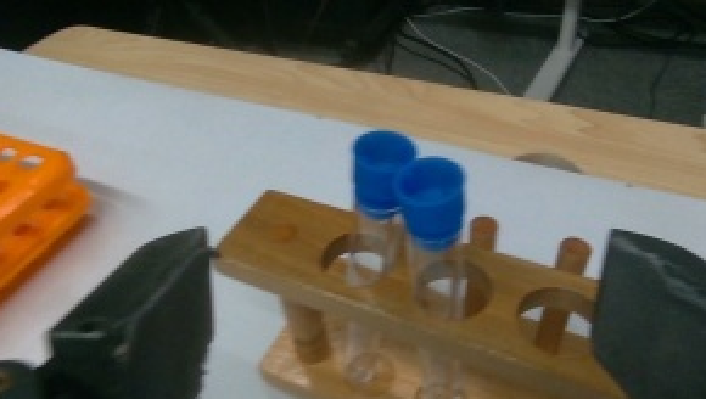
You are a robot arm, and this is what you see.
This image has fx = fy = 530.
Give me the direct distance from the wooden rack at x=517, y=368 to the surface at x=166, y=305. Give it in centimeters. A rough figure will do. Roughly 9 cm
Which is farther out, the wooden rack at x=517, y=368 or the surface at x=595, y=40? The surface at x=595, y=40
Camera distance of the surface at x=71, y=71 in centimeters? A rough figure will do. Roughly 47 cm
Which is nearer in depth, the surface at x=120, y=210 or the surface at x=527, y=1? The surface at x=120, y=210
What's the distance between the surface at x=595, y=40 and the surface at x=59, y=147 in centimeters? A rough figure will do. Roughly 166 cm
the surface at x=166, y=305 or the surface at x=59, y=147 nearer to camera The surface at x=166, y=305
